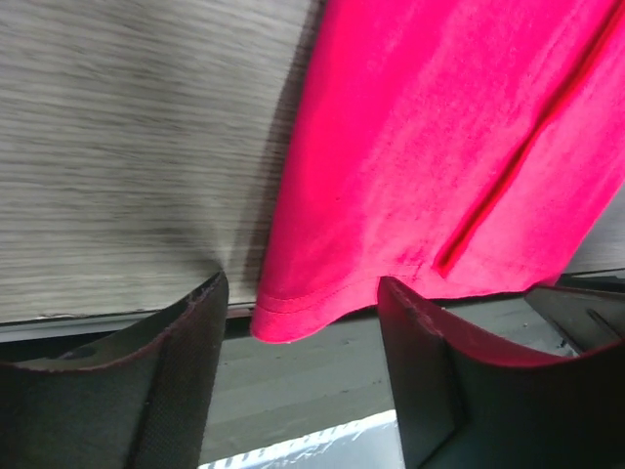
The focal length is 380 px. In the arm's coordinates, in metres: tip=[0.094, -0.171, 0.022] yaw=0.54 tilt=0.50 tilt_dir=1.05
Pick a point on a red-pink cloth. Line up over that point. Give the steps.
Red-pink cloth: pixel (456, 158)
Spot straight below the gripper: (304, 283)
Error right in the picture ≈ 0.074 m
Error up in the picture ≈ 0.035 m
Picture right, in the arm's axes = (cos(yaw), sin(yaw)) = (cos(0.54), sin(0.54)) = (0.858, 0.514)
Picture up, in the arm's axes = (-sin(yaw), cos(yaw)) = (-0.514, 0.858)
Move = error right × picture right + error up × picture up = 0.074 × (0.858, 0.514) + 0.035 × (-0.514, 0.858) = (0.046, 0.068) m
Target = tip + move = (0.094, -0.171) + (0.046, 0.068) = (0.140, -0.103) m
Distance to move = √(0.046² + 0.068²) = 0.082 m
Lined up before the move (within 0.02 m)? 0.082 ≥ 0.02, so no
